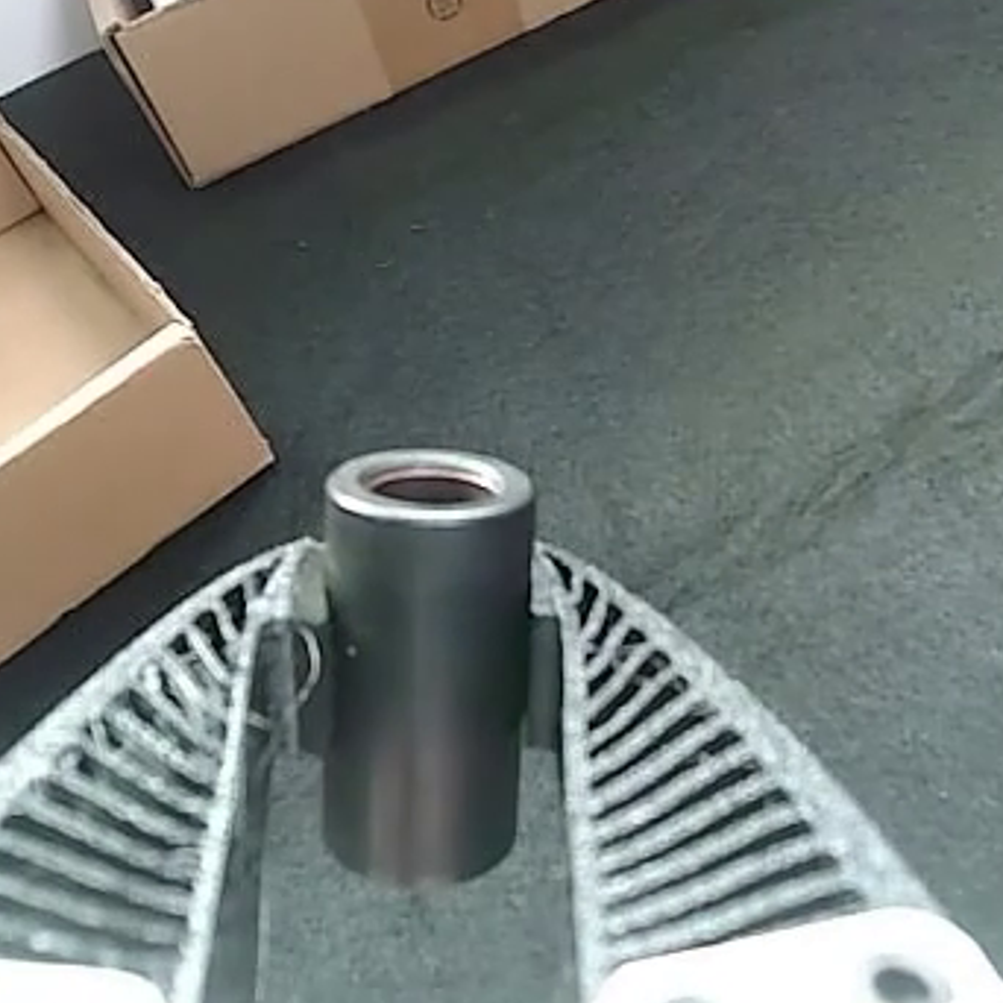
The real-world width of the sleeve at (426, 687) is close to 1.9 centimetres.
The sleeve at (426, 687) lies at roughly 12.0 centimetres from the camera.
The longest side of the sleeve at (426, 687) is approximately 4.1 centimetres.
